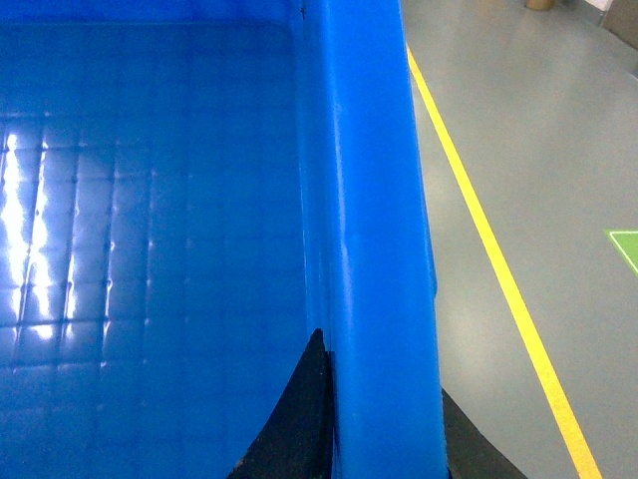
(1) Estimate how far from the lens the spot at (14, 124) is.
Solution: 24.7 centimetres
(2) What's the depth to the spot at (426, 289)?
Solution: 6.6 centimetres
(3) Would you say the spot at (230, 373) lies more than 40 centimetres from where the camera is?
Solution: no
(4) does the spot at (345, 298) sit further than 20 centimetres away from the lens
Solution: no
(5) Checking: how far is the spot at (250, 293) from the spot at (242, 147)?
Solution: 8.8 centimetres
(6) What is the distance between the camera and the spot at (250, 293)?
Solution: 22.3 centimetres
